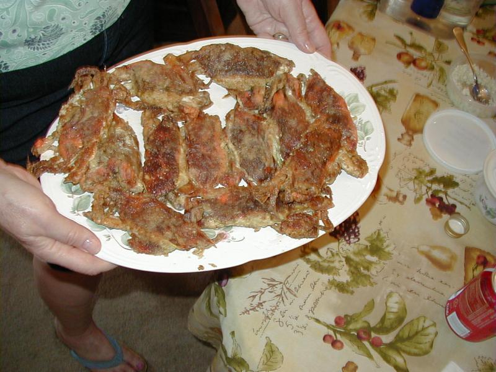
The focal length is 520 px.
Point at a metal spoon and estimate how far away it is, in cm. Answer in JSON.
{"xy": [476, 87], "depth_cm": 81.1}
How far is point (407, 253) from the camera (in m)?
0.700
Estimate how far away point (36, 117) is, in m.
0.782
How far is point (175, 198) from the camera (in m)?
0.690
